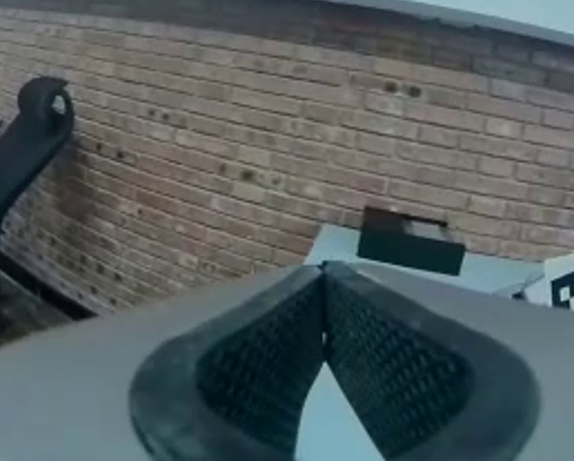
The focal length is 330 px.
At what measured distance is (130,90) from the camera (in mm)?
1112

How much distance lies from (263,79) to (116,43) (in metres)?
0.63

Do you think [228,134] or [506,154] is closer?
[506,154]

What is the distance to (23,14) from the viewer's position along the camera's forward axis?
1.18 metres

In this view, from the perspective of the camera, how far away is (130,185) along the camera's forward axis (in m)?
1.21

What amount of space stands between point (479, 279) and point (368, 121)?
53.5cm

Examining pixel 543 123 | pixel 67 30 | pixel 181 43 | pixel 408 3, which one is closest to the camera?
pixel 408 3

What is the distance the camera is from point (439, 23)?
79.9 cm

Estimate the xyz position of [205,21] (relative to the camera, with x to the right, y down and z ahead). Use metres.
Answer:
(-0.293, -0.680, 0.972)

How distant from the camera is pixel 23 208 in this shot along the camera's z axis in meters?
1.42

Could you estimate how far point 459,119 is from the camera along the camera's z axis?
0.87 m

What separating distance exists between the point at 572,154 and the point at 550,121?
5.08 inches

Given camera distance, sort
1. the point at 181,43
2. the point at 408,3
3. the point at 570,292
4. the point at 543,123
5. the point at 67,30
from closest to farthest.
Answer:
the point at 570,292 → the point at 408,3 → the point at 543,123 → the point at 181,43 → the point at 67,30

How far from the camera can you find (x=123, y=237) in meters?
1.27

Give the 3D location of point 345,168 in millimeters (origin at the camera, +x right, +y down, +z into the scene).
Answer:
(175, -180, 993)

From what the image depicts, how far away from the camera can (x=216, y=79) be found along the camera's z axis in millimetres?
1017

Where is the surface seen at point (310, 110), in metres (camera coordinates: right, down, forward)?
(0.069, -0.355, 0.970)

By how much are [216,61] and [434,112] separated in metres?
0.72

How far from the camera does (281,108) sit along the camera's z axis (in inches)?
38.96

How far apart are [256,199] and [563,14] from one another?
1.06 meters

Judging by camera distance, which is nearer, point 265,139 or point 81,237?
point 265,139

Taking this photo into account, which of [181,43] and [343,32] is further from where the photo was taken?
[181,43]

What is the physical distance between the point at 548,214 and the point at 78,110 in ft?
5.62
